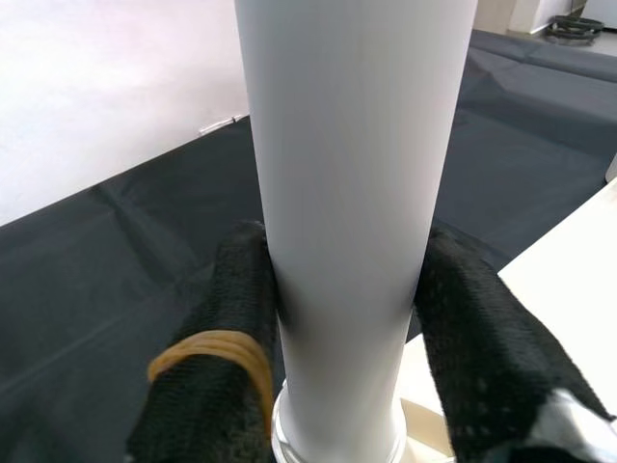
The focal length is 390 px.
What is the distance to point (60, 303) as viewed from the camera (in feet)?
0.868

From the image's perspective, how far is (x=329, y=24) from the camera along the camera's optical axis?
52 millimetres

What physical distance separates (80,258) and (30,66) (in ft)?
1.122

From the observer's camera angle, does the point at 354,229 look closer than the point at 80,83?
Yes

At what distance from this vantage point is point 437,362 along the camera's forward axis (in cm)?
7.1

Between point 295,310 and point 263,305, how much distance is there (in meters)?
0.013

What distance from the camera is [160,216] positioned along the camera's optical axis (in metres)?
0.334

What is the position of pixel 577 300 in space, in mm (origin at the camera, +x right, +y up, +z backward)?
(166, -48, -248)

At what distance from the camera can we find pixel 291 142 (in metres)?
0.061

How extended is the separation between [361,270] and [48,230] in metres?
0.345

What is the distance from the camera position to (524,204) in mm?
336

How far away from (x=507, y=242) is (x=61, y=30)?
566 millimetres

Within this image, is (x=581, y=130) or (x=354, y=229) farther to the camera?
(x=581, y=130)

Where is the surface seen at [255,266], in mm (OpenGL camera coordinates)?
(-11, -8, -74)

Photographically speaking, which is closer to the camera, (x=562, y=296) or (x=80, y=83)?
(x=562, y=296)

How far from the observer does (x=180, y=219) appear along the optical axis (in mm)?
330

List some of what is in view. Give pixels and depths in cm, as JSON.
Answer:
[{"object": "tube", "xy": [353, 192], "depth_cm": 6.2}]

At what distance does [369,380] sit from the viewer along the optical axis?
0.091 m
